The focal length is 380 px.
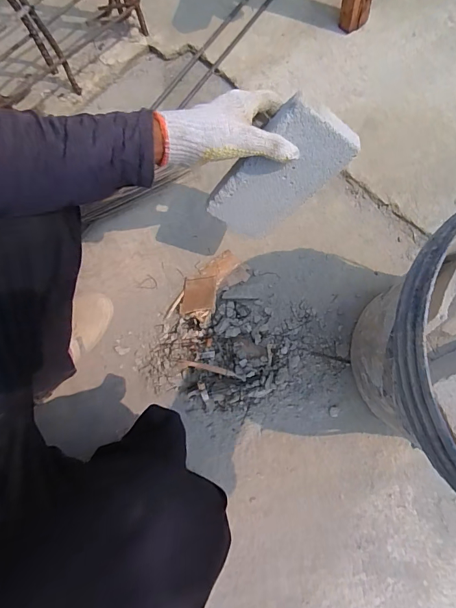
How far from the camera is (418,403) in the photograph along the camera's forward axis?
292 millimetres

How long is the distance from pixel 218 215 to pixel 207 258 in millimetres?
205

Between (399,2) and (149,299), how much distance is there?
811 millimetres

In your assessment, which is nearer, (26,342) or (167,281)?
(26,342)

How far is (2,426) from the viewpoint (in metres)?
0.46

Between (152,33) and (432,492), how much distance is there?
1.02 m

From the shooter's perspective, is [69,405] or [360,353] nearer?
[360,353]

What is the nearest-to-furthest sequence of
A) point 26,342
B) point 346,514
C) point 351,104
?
point 26,342 < point 346,514 < point 351,104

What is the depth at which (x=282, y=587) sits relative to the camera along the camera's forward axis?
0.62 m

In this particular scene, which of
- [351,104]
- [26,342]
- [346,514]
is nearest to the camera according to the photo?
[26,342]

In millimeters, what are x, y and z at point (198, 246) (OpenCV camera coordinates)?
(-48, -114, 718)

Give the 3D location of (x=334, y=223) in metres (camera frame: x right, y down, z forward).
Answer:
(0.206, -0.158, 0.686)

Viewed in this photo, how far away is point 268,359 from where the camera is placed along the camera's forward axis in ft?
2.07

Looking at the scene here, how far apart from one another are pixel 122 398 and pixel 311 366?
1.055 ft

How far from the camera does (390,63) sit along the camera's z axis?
69.2 cm

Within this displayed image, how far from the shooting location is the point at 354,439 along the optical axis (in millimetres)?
630

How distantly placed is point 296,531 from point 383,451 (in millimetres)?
184

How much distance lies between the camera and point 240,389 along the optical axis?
63.4 centimetres

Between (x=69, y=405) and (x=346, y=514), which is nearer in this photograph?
(x=346, y=514)

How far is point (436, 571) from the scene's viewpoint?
0.59 meters

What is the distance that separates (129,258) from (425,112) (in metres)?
0.64

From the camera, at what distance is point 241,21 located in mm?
757

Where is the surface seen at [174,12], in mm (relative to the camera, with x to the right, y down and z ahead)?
(-112, -631, 773)
